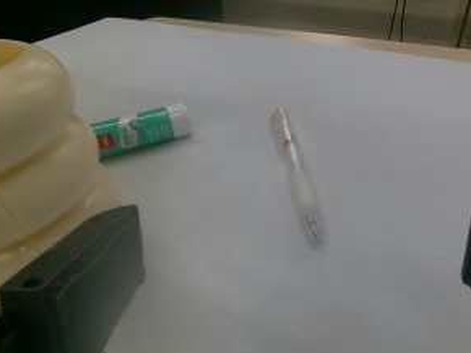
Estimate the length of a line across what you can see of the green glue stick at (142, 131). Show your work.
Actual size ≈ 2.3 cm
Edge pixels: (138, 113), (146, 145)
Size in pixels = √((146 − 138)² + (145 − 113)²) = 33 px
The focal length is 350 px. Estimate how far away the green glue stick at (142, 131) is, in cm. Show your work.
Distance from the camera = focal length × actual size / size in pixels = 350 × 2.3 / 33 = 24.4 cm
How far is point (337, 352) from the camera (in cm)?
14.2
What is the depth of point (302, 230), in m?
0.194
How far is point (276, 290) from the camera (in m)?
0.166
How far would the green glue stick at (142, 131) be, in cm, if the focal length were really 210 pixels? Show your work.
Distance from the camera = focal length × actual size / size in pixels = 210 × 2.3 / 33 = 14.6 cm
